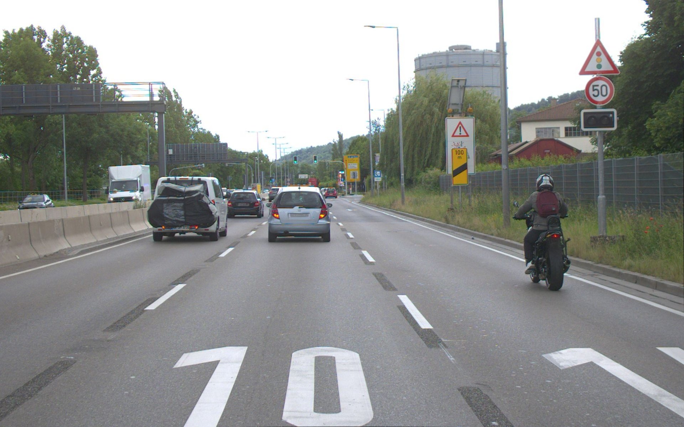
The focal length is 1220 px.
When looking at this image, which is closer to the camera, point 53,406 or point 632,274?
point 53,406

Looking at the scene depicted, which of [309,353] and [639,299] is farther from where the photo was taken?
[639,299]

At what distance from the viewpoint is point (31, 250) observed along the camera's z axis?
25.3 m

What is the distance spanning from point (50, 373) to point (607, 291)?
10085mm

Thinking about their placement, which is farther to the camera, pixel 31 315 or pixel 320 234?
pixel 320 234

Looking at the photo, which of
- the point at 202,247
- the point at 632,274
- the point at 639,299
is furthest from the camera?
the point at 202,247

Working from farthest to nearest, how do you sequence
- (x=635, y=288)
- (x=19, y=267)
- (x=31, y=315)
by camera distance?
1. (x=19, y=267)
2. (x=635, y=288)
3. (x=31, y=315)

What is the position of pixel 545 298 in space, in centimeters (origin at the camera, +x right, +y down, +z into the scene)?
(282, 122, 1677)

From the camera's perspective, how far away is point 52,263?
79.3 ft

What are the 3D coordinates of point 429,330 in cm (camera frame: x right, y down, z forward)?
(96, 129, 1302)

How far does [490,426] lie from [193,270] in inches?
588

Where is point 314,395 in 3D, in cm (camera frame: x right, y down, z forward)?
(-19, 136, 899)

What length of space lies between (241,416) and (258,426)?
0.27m

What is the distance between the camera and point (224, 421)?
7.93 m

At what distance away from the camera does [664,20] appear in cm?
4538

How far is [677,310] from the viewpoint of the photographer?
1525cm

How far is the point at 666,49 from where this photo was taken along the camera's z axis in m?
44.7

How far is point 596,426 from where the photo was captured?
7798 millimetres

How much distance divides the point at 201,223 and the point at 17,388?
23735 mm

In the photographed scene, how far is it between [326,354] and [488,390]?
2268 mm

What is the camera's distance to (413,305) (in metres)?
15.6

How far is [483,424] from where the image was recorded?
7832 mm

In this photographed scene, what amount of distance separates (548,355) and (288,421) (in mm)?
3664
